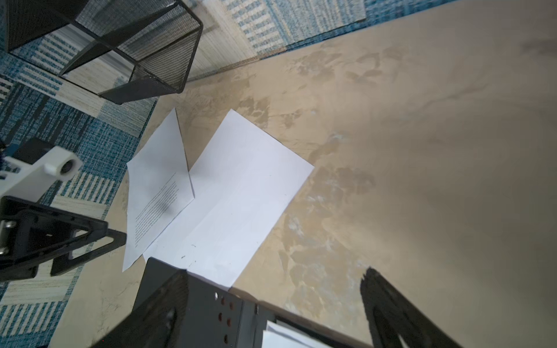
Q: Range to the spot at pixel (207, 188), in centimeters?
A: 31.9 centimeters
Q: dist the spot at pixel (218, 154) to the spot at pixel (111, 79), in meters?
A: 0.503 meters
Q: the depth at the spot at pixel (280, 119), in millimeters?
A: 278 millimeters
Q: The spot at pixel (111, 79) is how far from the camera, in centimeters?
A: 57.1 centimeters
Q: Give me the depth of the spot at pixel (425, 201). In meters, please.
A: 0.157 meters
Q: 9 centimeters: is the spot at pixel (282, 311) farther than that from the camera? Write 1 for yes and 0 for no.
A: 1
